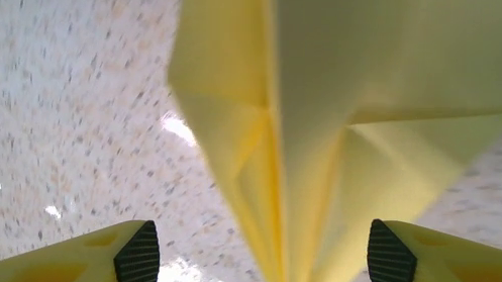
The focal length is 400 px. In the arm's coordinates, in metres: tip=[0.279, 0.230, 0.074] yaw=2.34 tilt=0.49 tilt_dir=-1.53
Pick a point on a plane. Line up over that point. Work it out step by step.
Plane: pixel (358, 28)
Going straight down, the gripper lands at: (315, 174)
Gap right in the picture: about 0.013 m
Gap up in the picture: about 0.050 m
Picture right, in the arm's axes = (cos(yaw), sin(yaw)) = (cos(2.34), sin(2.34)) = (-0.696, 0.718)
Picture up, in the arm's axes = (-sin(yaw), cos(yaw)) = (-0.718, -0.696)
Move = gap right * picture right + gap up * picture up = 0.013 * (-0.696, 0.718) + 0.050 * (-0.718, -0.696) = (-0.045, -0.025) m
Goal = tip + move = (0.279, 0.230) + (-0.045, -0.025) = (0.234, 0.205) m
Length of the move = sqrt((-0.045)^2 + (-0.025)^2) = 0.051 m
Lined up before the move (within 0.02 m)? 0.051 >= 0.02, so no
